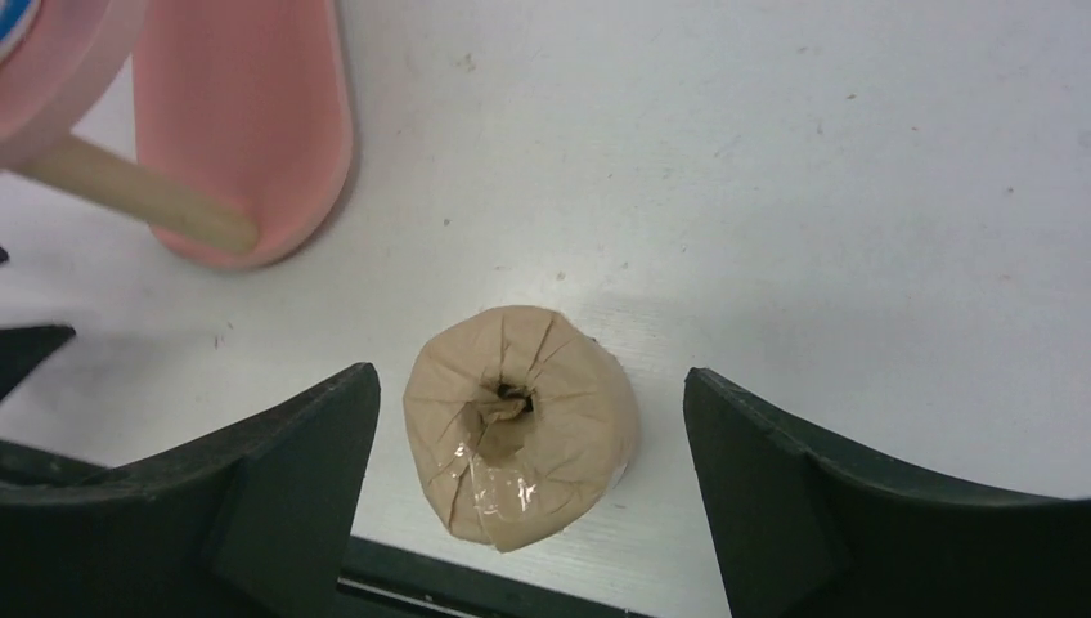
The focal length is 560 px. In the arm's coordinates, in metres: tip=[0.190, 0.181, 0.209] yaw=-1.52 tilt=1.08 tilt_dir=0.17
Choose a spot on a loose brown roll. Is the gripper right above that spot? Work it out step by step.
Loose brown roll: at (540, 451)
Going straight down, the gripper lands at: (583, 392)
Gap right in the image ≈ -0.018 m
Gap up in the image ≈ -0.025 m
Image right, in the arm's axes = (cos(yaw), sin(yaw)) = (cos(-1.52), sin(-1.52)) = (0.051, -0.999)
Image up, in the arm's axes = (-sin(yaw), cos(yaw)) = (0.999, 0.051)
Move = gap right × image right + gap up × image up = -0.018 × (0.051, -0.999) + (-0.025) × (0.999, 0.051) = (-0.026, 0.017) m
Goal = tip + move = (0.190, 0.181) + (-0.026, 0.017) = (0.164, 0.198) m
Length of the move = √((-0.026)² + 0.017²) = 0.031 m
Lined up (within 0.02 m)? 0.031 ≥ 0.02, so no
